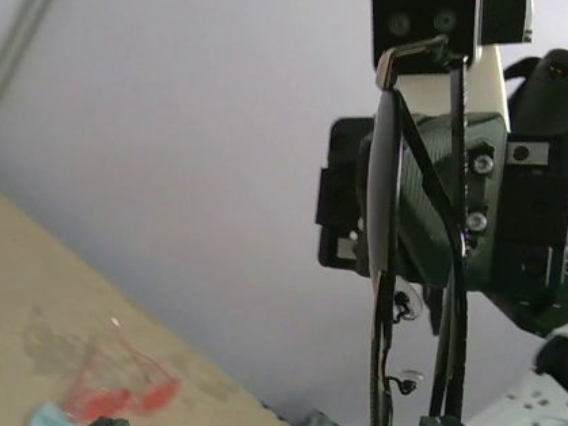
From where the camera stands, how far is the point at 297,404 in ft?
2.766

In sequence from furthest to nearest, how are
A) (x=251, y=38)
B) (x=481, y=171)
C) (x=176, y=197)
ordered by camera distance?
(x=176, y=197) → (x=251, y=38) → (x=481, y=171)

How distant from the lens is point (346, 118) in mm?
234

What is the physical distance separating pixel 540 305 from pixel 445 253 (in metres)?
0.173

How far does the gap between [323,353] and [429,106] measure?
2.142 ft

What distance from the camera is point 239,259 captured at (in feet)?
2.686

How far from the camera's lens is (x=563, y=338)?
506 mm

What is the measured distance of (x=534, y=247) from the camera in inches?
8.13

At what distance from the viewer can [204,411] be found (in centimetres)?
66.9

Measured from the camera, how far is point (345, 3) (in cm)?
74.4

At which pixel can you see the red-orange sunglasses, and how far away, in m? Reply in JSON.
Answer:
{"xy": [117, 391], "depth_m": 0.600}

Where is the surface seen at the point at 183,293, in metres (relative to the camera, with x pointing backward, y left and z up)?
(-0.840, 0.161, -0.130)

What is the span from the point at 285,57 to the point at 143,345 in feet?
1.468

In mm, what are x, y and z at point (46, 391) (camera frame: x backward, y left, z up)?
(-533, 249, -187)

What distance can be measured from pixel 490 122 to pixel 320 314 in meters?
0.648

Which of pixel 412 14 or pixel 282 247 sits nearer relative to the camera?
pixel 412 14

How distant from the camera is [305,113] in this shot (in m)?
0.774

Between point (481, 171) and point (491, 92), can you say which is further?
point (491, 92)
